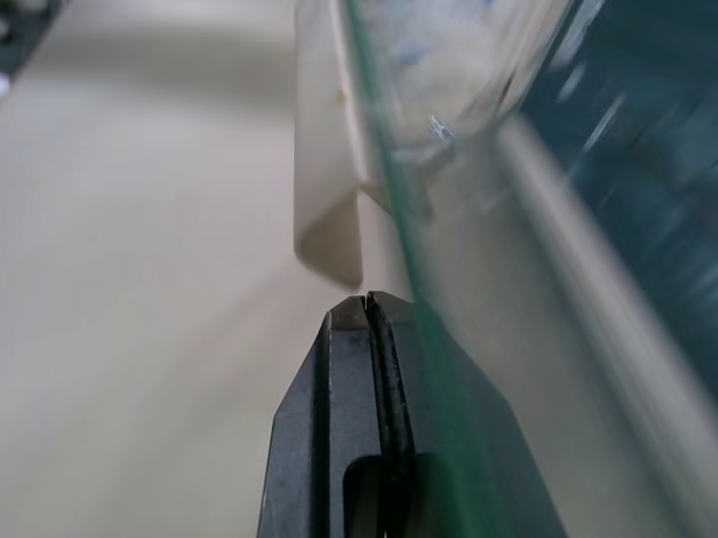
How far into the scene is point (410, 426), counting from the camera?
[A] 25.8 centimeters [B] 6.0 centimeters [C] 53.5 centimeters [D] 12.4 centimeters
[B] 6.0 centimeters
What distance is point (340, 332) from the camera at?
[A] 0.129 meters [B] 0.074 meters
[B] 0.074 meters
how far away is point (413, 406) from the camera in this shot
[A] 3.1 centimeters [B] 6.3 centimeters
[B] 6.3 centimeters
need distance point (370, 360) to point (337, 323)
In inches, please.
0.4 inches
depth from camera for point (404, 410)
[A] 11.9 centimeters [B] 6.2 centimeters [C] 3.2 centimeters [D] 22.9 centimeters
[B] 6.2 centimeters
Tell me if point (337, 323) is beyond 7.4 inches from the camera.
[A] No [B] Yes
[A] No
